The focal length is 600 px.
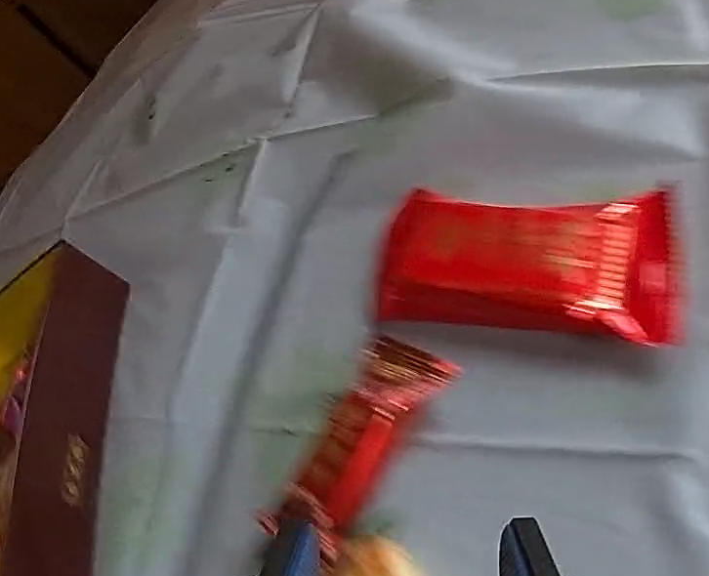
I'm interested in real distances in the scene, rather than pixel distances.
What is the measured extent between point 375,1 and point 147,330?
0.811 ft

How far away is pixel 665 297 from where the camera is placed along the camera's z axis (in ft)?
0.55

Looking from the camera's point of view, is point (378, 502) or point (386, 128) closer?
point (378, 502)

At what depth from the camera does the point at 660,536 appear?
13.8 centimetres

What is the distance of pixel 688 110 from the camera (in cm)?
20.6

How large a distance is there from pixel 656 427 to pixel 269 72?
334mm

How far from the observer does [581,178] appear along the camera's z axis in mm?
216

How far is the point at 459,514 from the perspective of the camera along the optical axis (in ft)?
0.56

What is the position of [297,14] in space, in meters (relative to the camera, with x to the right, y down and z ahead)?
(-0.047, -0.212, 0.427)

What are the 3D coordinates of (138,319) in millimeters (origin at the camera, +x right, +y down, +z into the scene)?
(-122, 15, 322)

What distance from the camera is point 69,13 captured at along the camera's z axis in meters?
1.12

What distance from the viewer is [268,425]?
0.23 m

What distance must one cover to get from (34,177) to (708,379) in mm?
706

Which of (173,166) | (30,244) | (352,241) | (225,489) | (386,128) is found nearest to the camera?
(225,489)

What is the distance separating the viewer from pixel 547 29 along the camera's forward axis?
27.3 centimetres

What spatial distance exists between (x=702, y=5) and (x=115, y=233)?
383mm

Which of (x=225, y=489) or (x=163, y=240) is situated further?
(x=163, y=240)

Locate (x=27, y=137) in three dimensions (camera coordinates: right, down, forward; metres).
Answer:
(-0.658, -0.322, 1.058)

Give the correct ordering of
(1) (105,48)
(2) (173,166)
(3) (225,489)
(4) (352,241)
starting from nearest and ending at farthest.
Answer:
(3) (225,489), (4) (352,241), (2) (173,166), (1) (105,48)

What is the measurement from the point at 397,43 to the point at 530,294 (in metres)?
0.18

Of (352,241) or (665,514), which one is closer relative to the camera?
(665,514)

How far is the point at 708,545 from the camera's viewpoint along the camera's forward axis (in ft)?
0.43

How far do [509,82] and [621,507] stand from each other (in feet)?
0.60
